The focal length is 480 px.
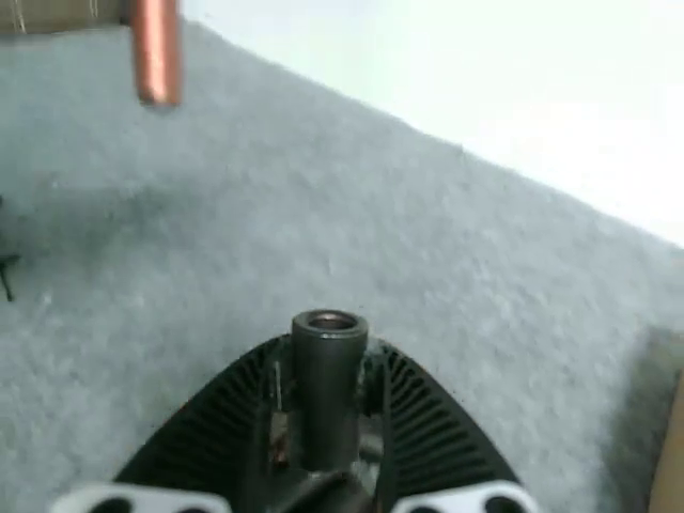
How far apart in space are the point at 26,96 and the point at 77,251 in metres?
0.26

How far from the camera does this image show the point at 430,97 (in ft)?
1.63

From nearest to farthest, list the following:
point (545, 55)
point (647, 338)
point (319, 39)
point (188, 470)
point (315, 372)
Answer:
point (188, 470), point (315, 372), point (647, 338), point (545, 55), point (319, 39)

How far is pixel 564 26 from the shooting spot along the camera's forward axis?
0.39 meters

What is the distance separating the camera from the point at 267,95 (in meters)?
0.53

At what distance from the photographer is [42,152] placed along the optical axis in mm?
377

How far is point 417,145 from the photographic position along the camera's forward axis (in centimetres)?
48.6

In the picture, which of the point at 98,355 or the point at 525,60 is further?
the point at 525,60

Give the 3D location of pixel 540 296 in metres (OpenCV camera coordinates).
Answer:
(0.125, 0.027, 0.326)

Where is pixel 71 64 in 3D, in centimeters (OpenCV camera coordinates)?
(-30.9, -21.0, 52.6)

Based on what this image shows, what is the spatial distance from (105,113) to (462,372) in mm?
393

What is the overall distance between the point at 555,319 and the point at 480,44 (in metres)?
0.27

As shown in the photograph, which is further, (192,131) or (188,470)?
(192,131)

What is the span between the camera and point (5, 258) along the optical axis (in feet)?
0.93

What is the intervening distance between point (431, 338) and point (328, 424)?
17.0 cm

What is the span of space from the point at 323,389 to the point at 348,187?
299 millimetres

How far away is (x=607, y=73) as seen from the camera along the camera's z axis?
0.39 m

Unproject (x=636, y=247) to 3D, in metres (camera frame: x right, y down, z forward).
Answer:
(0.229, -0.008, 0.394)

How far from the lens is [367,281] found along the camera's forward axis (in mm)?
311

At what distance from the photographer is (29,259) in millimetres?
285

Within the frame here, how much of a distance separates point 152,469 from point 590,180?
0.44 metres

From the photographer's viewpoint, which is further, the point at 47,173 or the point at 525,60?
the point at 525,60

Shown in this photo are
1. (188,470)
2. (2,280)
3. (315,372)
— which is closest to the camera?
(188,470)
